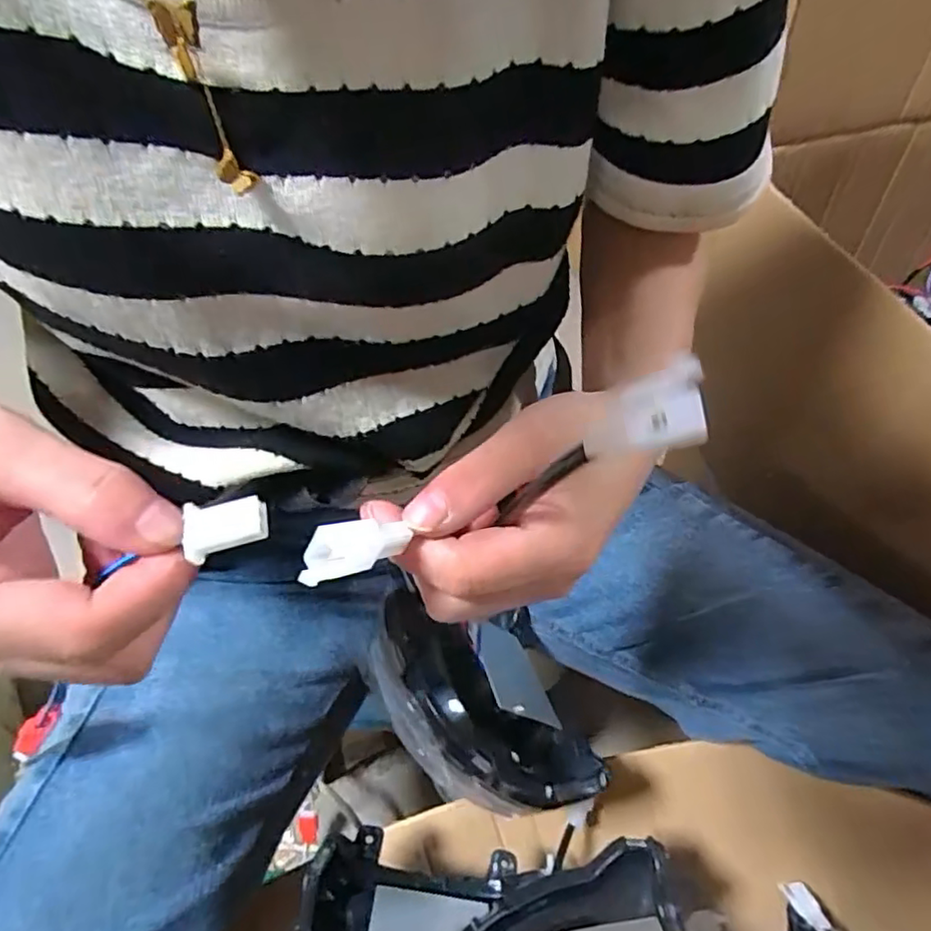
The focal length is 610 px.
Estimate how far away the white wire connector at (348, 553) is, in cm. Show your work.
Edge pixels: (303, 562), (412, 530)
Actual size ≈ 3.2 cm
Apparent size = sqrt((412 - 303)^2 + (562 - 530)^2) = 114 px
Depth = focal length * actual size / apparent size = 610 * 3.2 / 114 = 17.1 cm
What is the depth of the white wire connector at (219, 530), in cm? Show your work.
Edge pixels: (182, 530), (268, 530)
Actual size ≈ 2.3 cm
Apparent size = 268 - 182 = 86 px
Depth = focal length * actual size / apparent size = 610 * 2.3 / 86 = 16.3 cm
